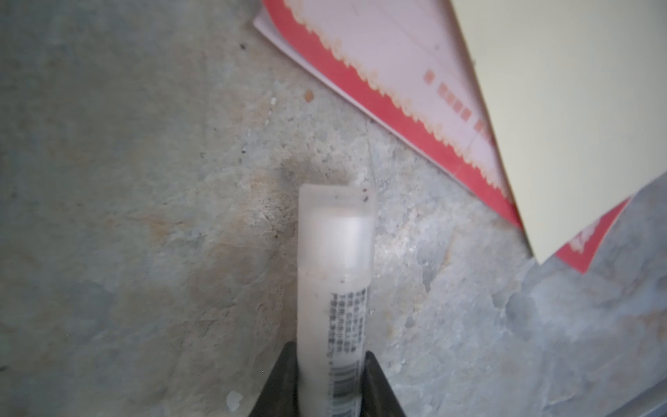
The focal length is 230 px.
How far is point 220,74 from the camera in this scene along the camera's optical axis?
0.252ft

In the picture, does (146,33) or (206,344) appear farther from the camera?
(206,344)

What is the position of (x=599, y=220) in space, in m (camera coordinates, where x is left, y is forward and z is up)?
(-0.127, 0.107, 0.001)

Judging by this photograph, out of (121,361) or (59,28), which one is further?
(121,361)

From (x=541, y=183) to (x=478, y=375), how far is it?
0.089 meters

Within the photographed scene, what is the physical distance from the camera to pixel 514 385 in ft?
0.390

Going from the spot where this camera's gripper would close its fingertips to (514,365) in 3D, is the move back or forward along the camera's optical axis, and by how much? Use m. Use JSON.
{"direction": "forward", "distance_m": 0.022}

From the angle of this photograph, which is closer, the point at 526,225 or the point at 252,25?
the point at 252,25

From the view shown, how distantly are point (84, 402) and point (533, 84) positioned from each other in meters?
0.211

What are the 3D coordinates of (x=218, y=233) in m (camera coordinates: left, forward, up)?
(0.038, 0.086, -0.004)

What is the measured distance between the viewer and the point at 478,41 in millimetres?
84

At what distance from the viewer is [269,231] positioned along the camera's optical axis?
3.48 inches

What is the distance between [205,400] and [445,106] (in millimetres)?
146

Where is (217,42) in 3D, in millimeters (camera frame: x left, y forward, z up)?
(34, 75, 54)

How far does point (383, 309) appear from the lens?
0.331 feet

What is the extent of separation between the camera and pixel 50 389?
88 millimetres

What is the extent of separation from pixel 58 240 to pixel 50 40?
2.30 inches

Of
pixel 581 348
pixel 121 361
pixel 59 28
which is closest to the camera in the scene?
pixel 59 28

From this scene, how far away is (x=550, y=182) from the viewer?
0.100 meters

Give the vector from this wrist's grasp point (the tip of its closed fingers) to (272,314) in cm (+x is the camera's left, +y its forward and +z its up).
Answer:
(1.9, 0.0, 1.6)

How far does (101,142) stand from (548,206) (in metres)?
0.173

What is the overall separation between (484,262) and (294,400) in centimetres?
9.4

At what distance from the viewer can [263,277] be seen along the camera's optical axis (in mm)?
91

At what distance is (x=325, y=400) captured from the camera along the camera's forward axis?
0.074 m

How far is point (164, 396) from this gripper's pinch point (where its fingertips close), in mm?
65

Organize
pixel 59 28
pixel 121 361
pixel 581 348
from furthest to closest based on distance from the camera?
1. pixel 581 348
2. pixel 121 361
3. pixel 59 28

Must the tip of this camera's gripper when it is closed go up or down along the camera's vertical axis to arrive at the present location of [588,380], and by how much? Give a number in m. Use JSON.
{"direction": "down", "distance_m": 0.028}
